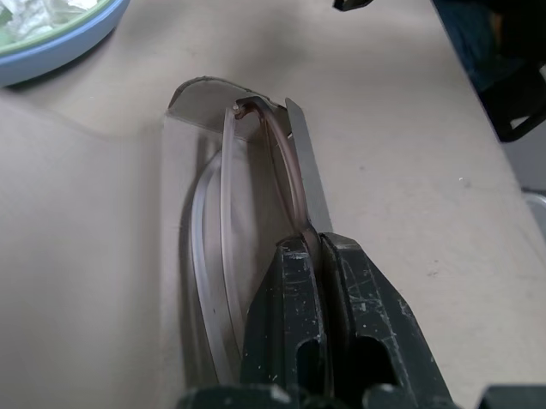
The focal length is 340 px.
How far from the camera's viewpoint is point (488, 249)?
133 millimetres

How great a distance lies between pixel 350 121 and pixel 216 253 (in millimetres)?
93

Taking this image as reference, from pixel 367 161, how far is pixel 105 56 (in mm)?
133

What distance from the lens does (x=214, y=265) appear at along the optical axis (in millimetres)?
102

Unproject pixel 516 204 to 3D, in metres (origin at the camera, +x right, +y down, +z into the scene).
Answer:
(0.107, 0.000, 0.146)

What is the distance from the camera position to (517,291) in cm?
12.5

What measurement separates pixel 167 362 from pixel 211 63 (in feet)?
0.462

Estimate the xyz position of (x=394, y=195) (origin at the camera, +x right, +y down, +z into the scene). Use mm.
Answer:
(50, -4, 140)

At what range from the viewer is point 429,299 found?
0.119 m

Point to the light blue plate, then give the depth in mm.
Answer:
(59, 52), 133 mm

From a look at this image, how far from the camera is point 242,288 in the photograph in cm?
10.1

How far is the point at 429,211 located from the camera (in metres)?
0.137

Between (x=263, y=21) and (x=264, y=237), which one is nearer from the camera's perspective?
(x=264, y=237)

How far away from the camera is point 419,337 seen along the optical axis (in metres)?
0.063

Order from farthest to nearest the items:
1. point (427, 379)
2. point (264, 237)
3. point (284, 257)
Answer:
point (264, 237) > point (284, 257) > point (427, 379)

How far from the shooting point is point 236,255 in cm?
10.7

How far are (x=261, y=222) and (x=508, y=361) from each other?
0.095 meters

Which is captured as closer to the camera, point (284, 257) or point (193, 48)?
point (284, 257)
